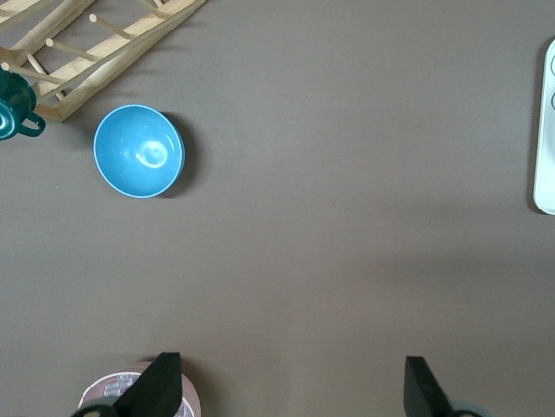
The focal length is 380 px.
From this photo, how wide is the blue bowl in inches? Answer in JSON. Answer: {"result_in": 5.3}
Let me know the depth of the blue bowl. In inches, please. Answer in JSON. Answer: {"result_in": 23.6}
